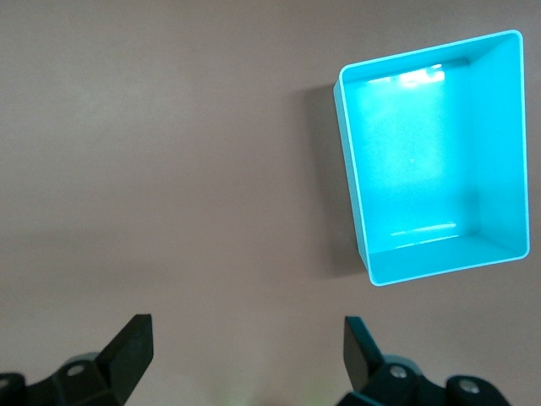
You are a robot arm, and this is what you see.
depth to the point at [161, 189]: 22.3 in
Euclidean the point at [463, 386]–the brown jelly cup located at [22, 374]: no brown jelly cup in this image
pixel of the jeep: not in frame
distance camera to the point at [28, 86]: 20.8 in
